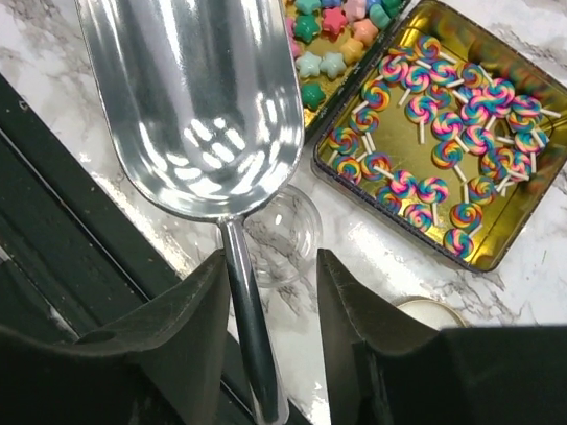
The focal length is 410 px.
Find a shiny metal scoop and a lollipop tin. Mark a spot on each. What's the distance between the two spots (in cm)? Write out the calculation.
Shiny metal scoop: pixel (184, 29), depth ≈ 12.6 cm
Lollipop tin: pixel (506, 128), depth ≈ 37.0 cm
Difference across the image ≈ 23.0 cm
Depth difference = 37.0 - 12.6 = 24.4 cm
Total distance = sqrt(difference across the image^2 + depth difference^2) = sqrt(23.0^2 + 24.4^2) = 33.5 cm
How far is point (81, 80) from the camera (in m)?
0.379
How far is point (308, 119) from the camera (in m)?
0.367
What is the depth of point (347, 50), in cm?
36.6
